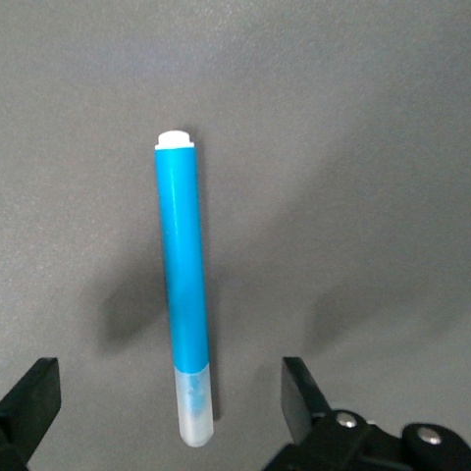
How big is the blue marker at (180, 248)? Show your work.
Actual size ~ 13.3 cm
Edges: (173, 130), (194, 446)
Size in pixels = sqrt((194 - 173)**2 + (446 - 130)**2) = 317 px
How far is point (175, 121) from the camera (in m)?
0.150
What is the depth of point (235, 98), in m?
0.148
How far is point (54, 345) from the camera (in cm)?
16.9
